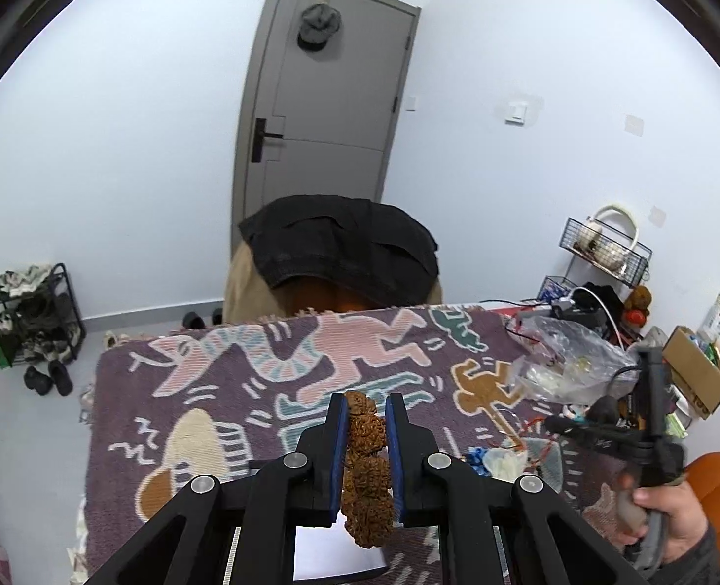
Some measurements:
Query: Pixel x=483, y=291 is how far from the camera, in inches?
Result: Looks like 47.1 in.
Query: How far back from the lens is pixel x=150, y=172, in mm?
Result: It's 1150 mm away.
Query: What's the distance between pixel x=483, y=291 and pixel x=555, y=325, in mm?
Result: Roughly 699 mm in a straight line.
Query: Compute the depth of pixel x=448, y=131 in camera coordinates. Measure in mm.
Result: Depth: 1271 mm.
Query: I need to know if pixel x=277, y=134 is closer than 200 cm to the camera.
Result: yes
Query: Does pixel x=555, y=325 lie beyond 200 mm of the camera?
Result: yes
